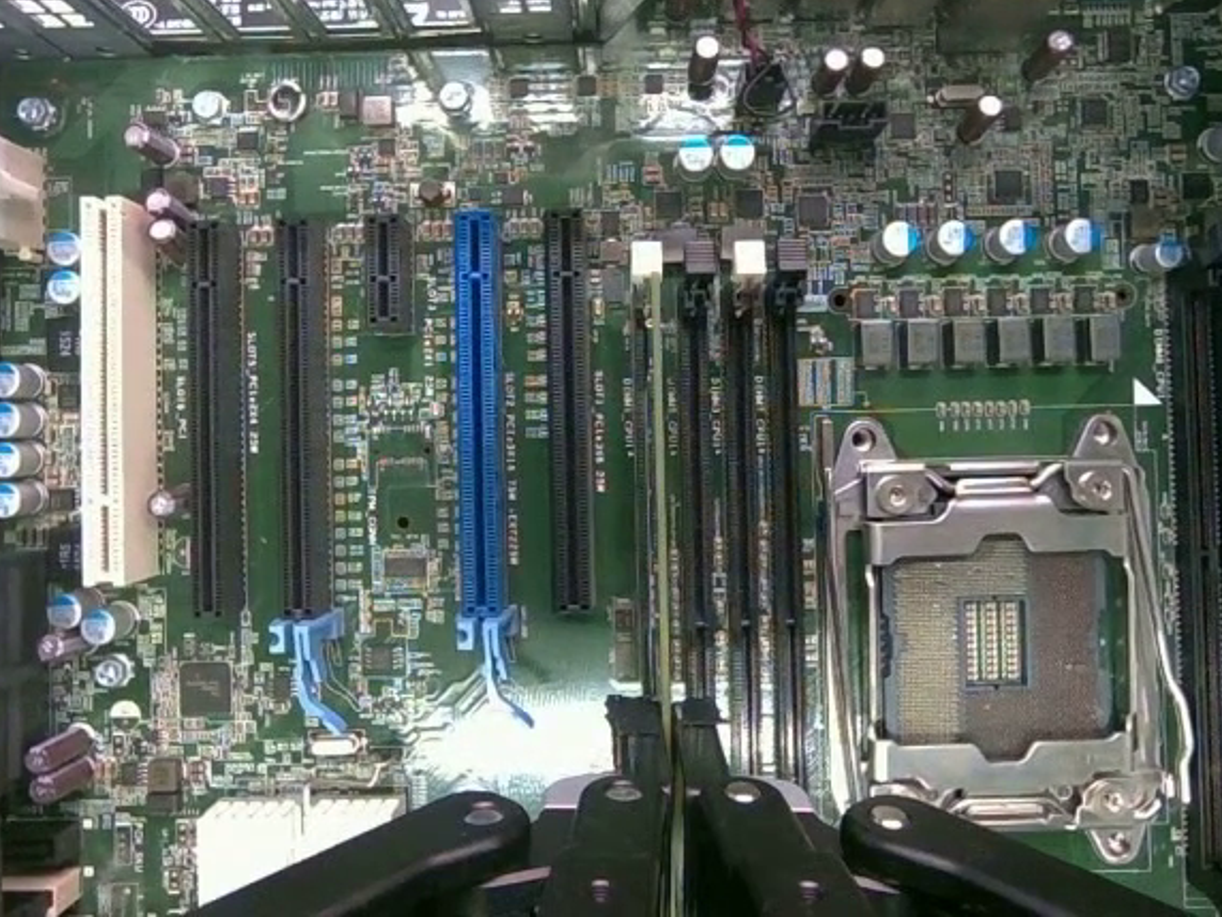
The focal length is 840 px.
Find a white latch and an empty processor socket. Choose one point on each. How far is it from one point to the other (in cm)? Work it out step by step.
White latch: pixel (646, 259), depth ≈ 17.8 cm
Empty processor socket: pixel (998, 640), depth ≈ 19.1 cm
Offset in the image plane ≈ 11.7 cm
Depth offset = 19.1 - 17.8 = 1.3 cm
Straight-line distance = √(offset in the image plane² + depth offset²) = √(11.7² + 1.3²) = 11.8 cm
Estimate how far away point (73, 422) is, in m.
0.196
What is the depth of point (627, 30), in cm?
19.8
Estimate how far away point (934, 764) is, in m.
0.188
